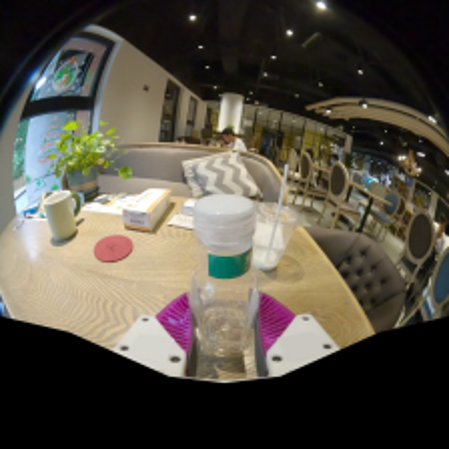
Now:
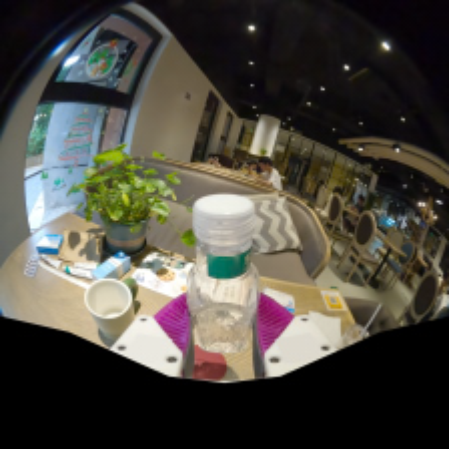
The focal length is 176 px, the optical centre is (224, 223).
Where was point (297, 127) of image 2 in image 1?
[261, 100]
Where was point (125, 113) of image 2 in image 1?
[89, 113]
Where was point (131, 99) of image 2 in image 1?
[93, 100]
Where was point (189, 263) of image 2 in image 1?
[129, 195]
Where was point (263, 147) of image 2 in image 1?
[229, 123]
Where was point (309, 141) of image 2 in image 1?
[276, 112]
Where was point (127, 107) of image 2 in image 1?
[90, 108]
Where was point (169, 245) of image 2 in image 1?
hidden
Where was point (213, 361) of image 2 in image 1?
[122, 245]
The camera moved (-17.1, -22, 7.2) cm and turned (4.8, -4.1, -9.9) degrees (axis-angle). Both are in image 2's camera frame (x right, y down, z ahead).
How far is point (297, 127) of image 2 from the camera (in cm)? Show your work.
Match in image 1: (261, 100)
Lens distortion: too large to triangulate
Depth ≈ 475.1 cm
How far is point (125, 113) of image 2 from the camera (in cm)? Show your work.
Match in image 1: (89, 113)
Lens distortion: too large to triangulate
Depth ≈ 124.7 cm
